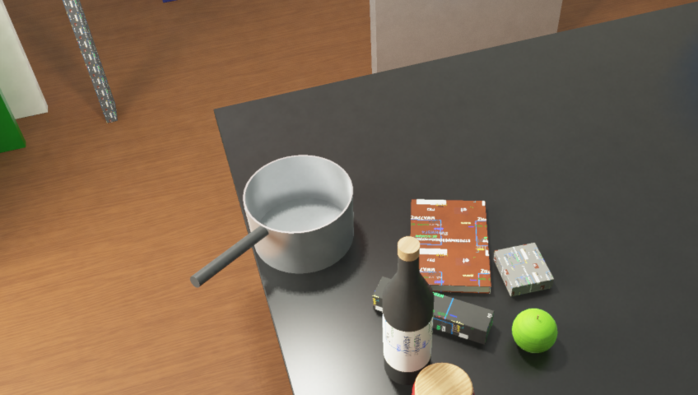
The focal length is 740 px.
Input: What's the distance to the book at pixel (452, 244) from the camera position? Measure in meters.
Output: 1.37
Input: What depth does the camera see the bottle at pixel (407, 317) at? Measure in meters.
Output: 1.06
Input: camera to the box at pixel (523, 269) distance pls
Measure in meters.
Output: 1.31
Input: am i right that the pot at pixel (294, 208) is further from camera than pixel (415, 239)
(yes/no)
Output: yes
